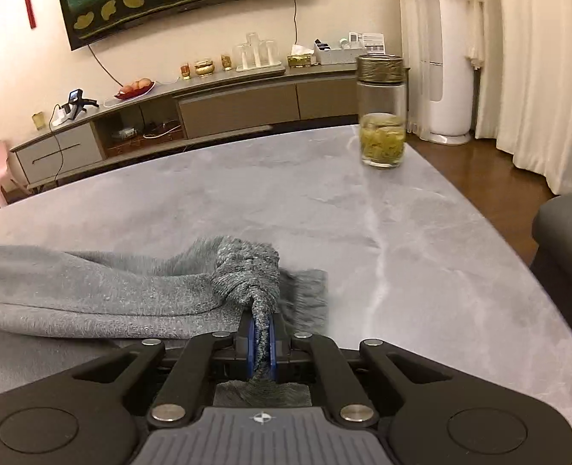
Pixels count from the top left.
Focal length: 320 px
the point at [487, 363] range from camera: 17.9 centimeters
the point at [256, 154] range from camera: 50.1 centimeters
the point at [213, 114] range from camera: 144.3 centimeters
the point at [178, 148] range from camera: 155.0 centimeters
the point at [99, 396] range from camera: 5.2 centimeters
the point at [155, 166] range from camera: 52.8 centimeters
